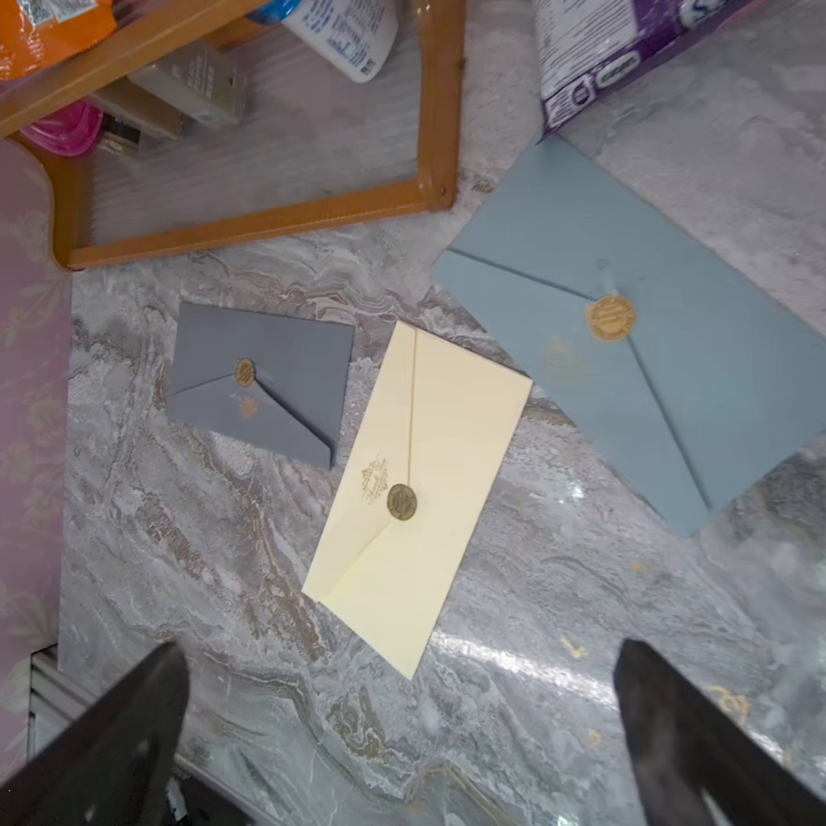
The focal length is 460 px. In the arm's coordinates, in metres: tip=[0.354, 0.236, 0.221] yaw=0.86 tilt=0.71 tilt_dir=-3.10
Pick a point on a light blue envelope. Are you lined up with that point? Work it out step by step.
Light blue envelope: at (651, 335)
Going straight down, the gripper lands at: (580, 508)
Offset right in the picture ≈ 0.039 m
Offset up in the picture ≈ 0.096 m
Picture right, in the arm's axes = (cos(yaw), sin(yaw)) = (cos(0.86), sin(0.86)) = (0.652, 0.758)
Picture up, in the arm's axes = (-sin(yaw), cos(yaw)) = (-0.758, 0.652)
Move = offset right × picture right + offset up × picture up = 0.039 × (0.652, 0.758) + 0.096 × (-0.758, 0.652) = (-0.047, 0.092) m
Goal = tip + move = (0.354, 0.236) + (-0.047, 0.092) = (0.307, 0.328) m
Distance to move = √((-0.047)² + 0.092²) = 0.103 m
Lined up (within 0.02 m)? 0.103 ≥ 0.02, so no
